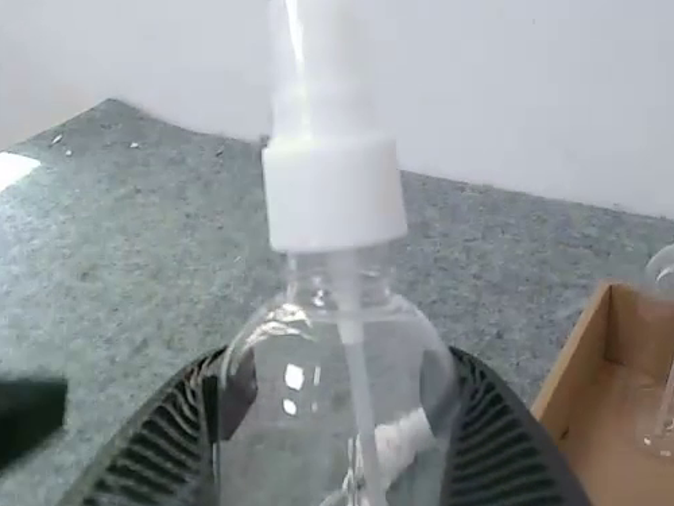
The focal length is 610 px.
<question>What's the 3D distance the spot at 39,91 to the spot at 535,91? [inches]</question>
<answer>Around 25.9in.</answer>
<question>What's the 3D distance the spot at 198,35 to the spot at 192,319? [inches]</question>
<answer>Around 13.8in.</answer>
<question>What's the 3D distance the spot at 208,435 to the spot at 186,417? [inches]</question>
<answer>Around 0.2in.</answer>
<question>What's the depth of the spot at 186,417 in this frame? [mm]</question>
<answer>Around 101mm.</answer>
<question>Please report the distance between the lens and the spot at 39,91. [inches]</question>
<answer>Around 32.9in.</answer>
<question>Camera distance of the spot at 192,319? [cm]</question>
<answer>Around 46.6cm.</answer>
